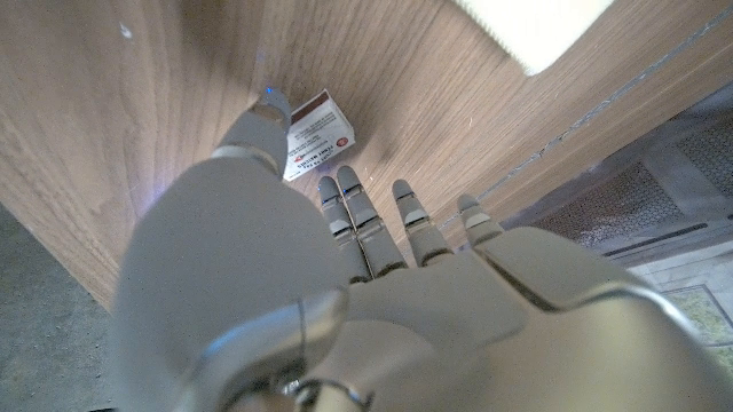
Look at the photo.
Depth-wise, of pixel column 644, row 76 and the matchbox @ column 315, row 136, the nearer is the matchbox @ column 315, row 136.
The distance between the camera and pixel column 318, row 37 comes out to 11.6cm.
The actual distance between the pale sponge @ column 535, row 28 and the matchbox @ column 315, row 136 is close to 12.1cm.
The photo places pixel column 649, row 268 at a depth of 39.7cm.
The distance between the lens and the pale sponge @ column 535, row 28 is 12.4cm.
